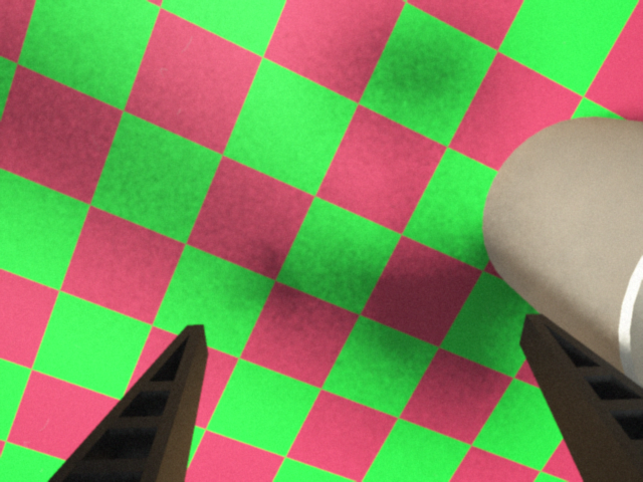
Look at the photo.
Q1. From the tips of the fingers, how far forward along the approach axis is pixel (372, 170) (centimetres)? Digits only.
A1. 10.4

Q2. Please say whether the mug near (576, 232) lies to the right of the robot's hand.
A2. Yes

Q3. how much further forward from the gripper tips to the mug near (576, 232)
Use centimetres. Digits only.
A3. 3.1

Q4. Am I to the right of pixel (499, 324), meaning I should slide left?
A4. No

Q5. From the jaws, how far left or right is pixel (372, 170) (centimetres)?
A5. right by 1.4

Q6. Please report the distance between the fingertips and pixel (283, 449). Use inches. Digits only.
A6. 6.1

